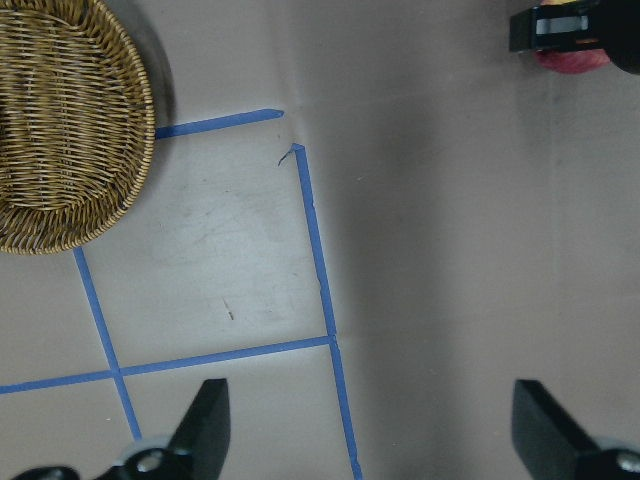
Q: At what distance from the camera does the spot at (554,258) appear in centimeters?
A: 47.0
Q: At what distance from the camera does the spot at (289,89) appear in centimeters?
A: 42.0
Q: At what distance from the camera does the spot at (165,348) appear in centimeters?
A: 49.8
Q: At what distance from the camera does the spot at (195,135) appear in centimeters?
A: 43.1
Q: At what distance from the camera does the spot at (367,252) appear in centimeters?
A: 46.7
